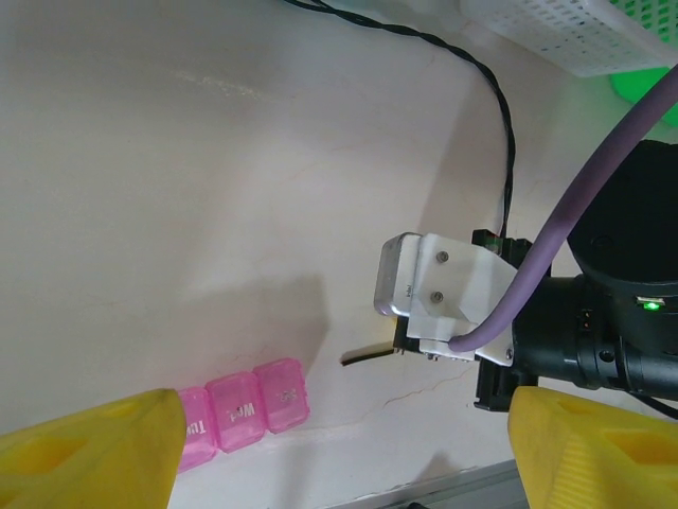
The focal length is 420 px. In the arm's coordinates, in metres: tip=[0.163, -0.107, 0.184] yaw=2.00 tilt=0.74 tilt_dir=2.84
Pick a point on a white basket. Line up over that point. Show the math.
White basket: pixel (591, 37)
Where the gripper would land: (190, 336)
Error right in the image ≈ 0.306 m
Error up in the image ≈ 0.235 m
Image right, in the arm's axes = (cos(yaw), sin(yaw)) = (cos(2.00), sin(2.00)) = (-0.416, 0.909)
Image up, in the arm's axes = (-sin(yaw), cos(yaw)) = (-0.909, -0.416)
Move = error right × image right + error up × image up = 0.306 × (-0.416, 0.909) + 0.235 × (-0.909, -0.416) = (-0.341, 0.180) m
Goal = tip + move = (0.163, -0.107) + (-0.341, 0.180) = (-0.178, 0.073) m
Length of the move = √((-0.341)² + 0.180²) = 0.386 m
Lined up before moving (within 0.02 m)? 0.386 ≥ 0.02, so no
